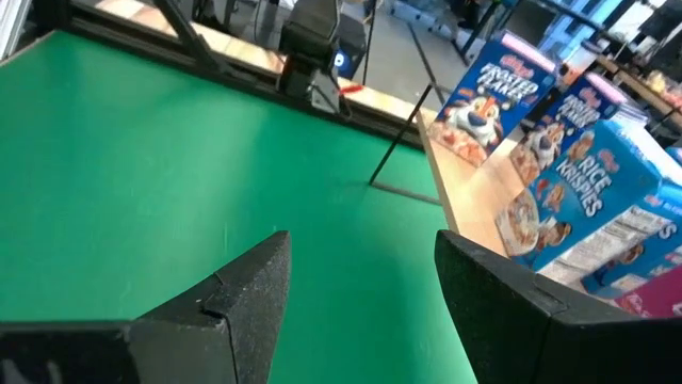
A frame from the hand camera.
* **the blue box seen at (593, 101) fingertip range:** 36 cm.
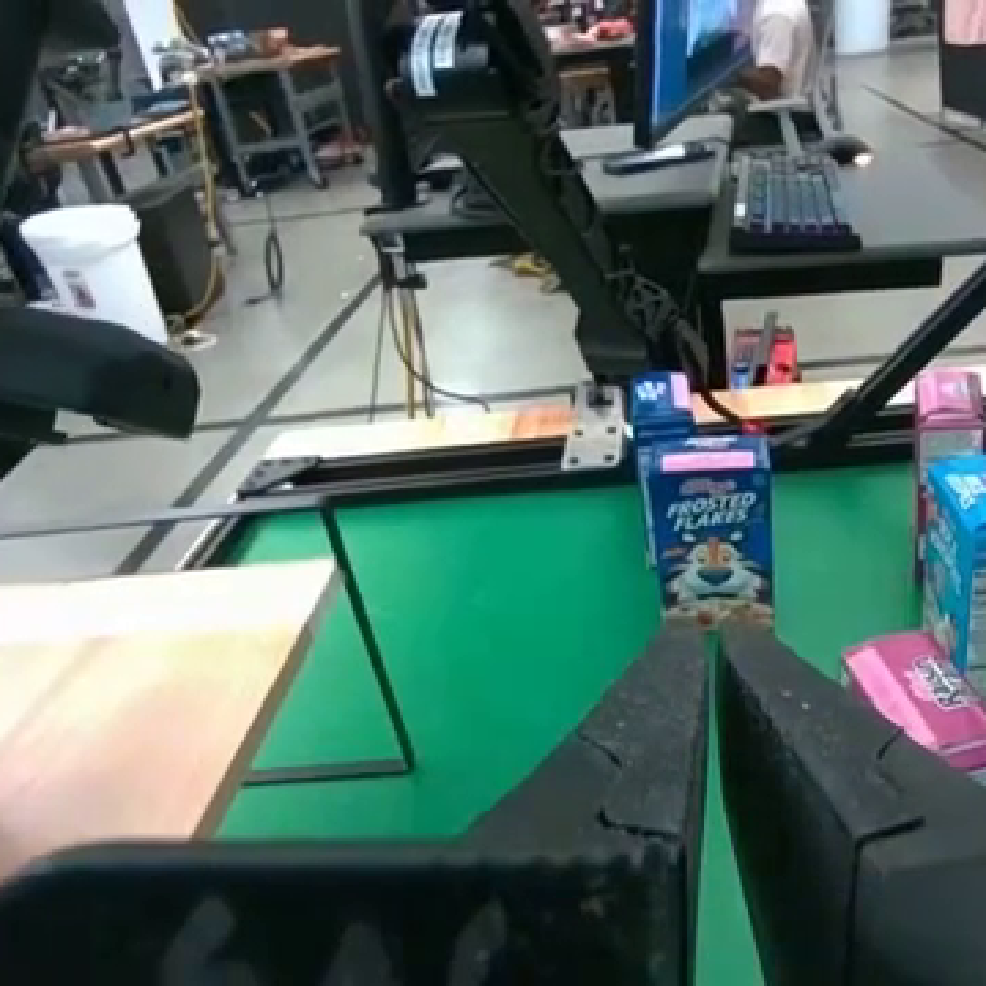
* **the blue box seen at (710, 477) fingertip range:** 41 cm.
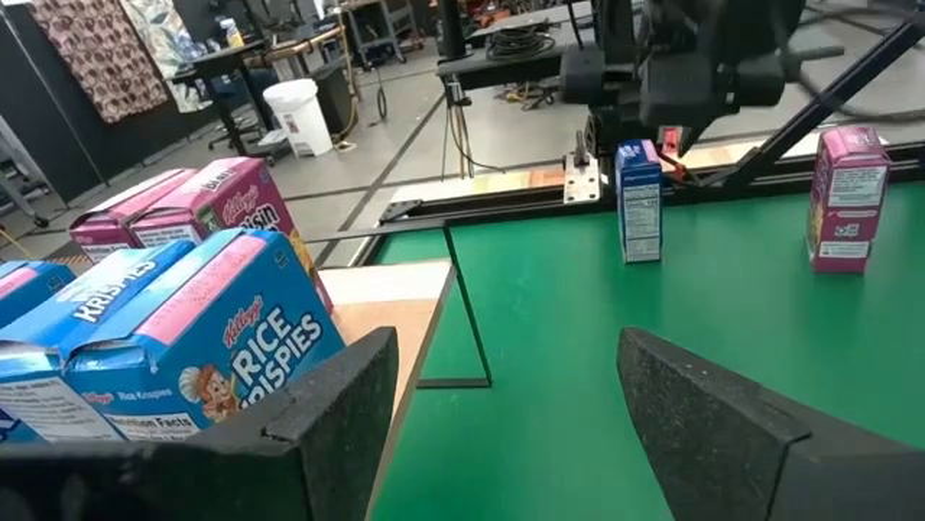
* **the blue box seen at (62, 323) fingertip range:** 15 cm.
